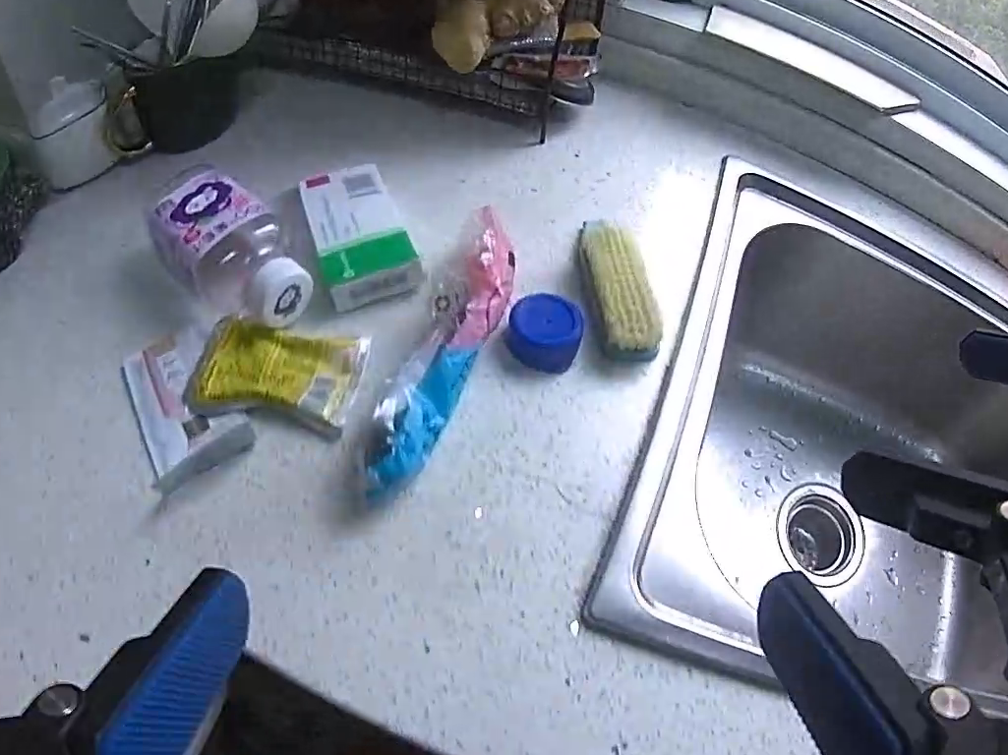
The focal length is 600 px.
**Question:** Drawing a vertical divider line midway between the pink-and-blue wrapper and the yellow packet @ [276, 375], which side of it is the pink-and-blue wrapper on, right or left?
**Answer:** Right.

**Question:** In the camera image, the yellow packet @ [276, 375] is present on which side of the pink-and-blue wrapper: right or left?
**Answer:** Left.

